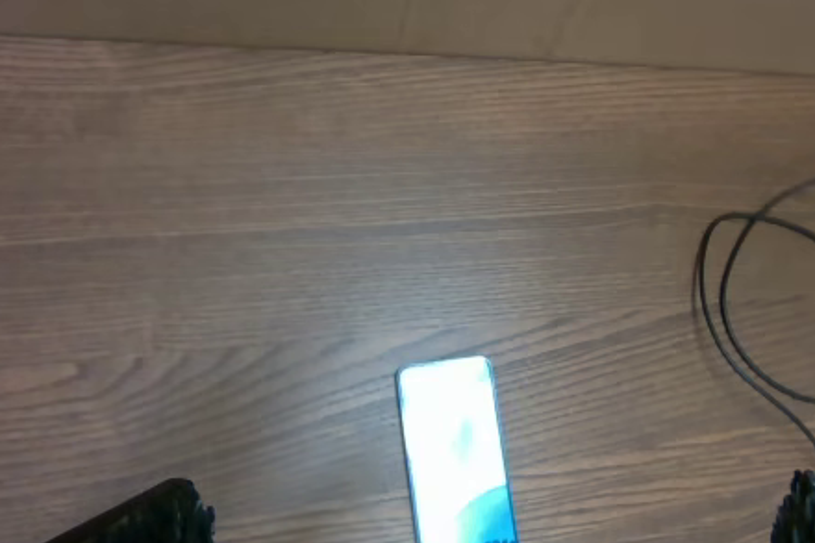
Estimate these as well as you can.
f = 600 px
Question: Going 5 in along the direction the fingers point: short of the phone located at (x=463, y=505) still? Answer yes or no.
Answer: Yes

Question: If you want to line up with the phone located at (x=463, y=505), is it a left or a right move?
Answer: I'm going with left.

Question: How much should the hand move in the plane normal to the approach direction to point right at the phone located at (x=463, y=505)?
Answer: The gripper should go 1.1 in to the left and 10.6 in down.

